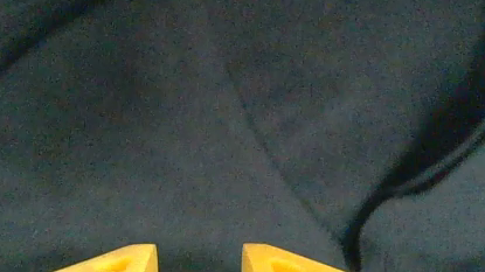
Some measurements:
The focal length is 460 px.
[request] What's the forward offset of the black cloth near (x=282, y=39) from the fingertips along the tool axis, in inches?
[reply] 2.2 inches
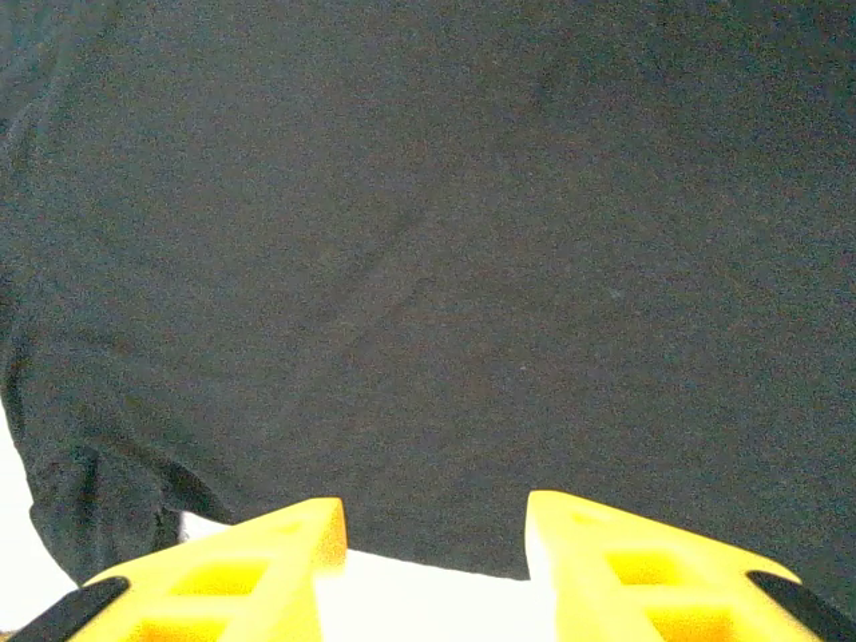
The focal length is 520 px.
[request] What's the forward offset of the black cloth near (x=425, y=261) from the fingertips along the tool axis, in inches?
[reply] 6.1 inches
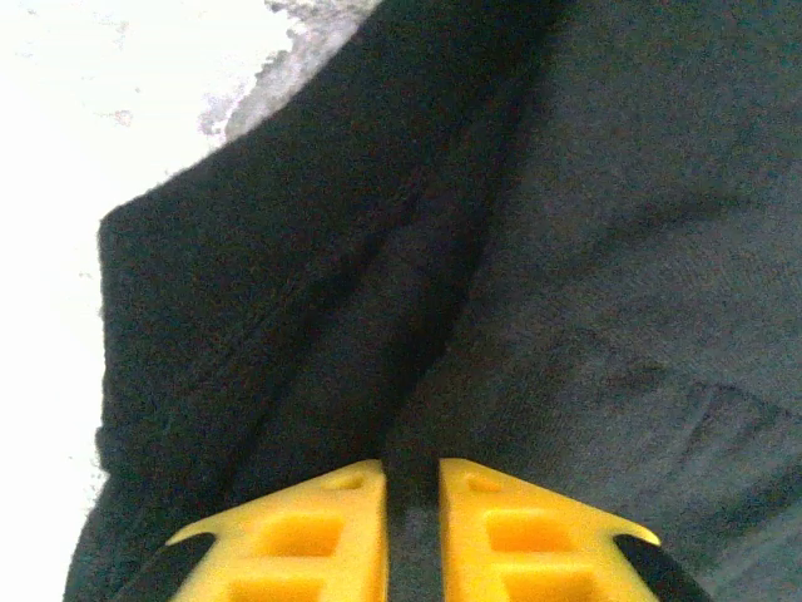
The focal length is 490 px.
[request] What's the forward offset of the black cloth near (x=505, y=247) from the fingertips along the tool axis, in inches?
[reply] 0.3 inches
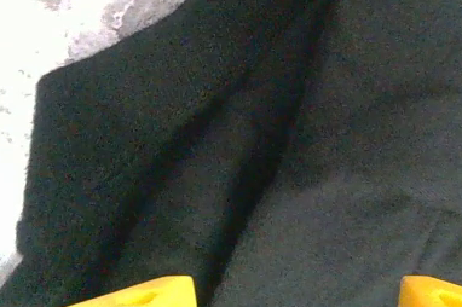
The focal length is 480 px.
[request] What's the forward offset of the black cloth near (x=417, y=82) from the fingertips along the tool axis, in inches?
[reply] 2.0 inches
